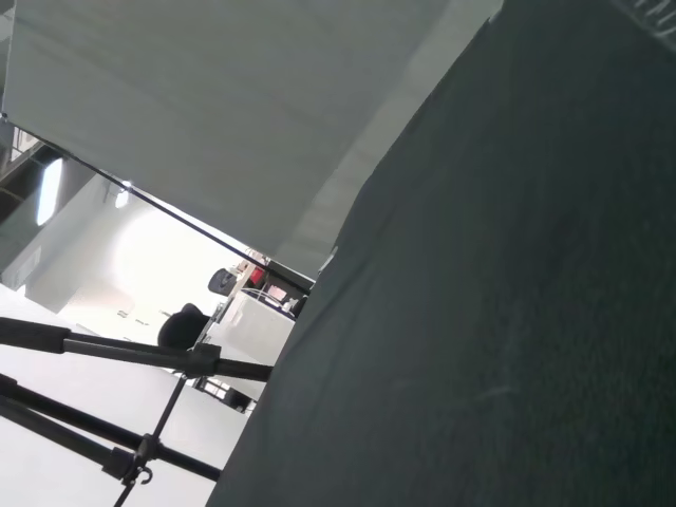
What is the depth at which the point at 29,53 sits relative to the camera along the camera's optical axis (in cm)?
196.3

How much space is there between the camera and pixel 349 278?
1.974ft

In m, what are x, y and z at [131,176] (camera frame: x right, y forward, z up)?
(-0.703, 2.178, 0.261)

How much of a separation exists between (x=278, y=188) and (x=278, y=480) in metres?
1.778

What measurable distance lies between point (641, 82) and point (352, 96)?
163.4 centimetres

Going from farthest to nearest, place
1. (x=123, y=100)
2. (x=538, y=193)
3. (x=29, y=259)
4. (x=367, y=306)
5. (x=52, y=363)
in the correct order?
1. (x=29, y=259)
2. (x=52, y=363)
3. (x=123, y=100)
4. (x=367, y=306)
5. (x=538, y=193)

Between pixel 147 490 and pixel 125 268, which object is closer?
pixel 147 490

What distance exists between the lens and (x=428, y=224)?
0.430m

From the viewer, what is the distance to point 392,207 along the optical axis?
23.62 inches

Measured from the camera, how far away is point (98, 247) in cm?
784.7

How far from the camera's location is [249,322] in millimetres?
2646

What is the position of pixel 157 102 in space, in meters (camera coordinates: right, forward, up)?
(-0.551, 1.957, 0.458)

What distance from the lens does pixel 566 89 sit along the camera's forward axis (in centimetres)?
32.1

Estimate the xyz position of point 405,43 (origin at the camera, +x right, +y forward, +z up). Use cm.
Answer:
(16.6, 167.4, 54.5)

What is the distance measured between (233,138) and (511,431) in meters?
1.903

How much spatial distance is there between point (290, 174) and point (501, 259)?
6.078 feet

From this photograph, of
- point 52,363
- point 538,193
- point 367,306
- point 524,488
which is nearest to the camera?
point 524,488

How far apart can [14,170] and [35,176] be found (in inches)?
11.70

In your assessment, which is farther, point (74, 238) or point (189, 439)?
point (74, 238)

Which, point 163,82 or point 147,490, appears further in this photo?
point 147,490

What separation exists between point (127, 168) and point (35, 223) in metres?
6.154

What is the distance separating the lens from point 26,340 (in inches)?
29.93

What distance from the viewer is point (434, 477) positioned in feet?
0.715
